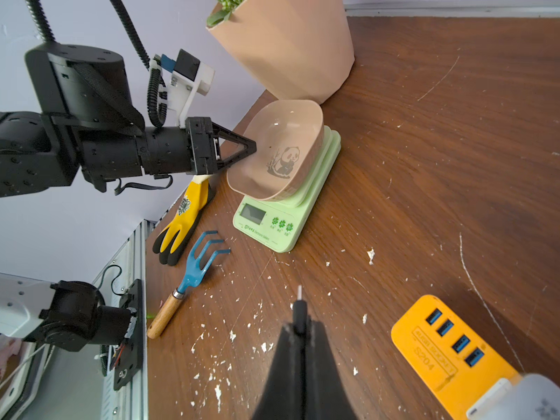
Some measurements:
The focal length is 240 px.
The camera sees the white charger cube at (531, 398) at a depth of 9.6cm.
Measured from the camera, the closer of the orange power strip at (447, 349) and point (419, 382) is the orange power strip at (447, 349).
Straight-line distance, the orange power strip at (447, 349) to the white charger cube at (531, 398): 6.1cm.
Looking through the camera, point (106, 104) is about 24.9cm away.
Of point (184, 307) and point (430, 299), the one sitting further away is point (184, 307).
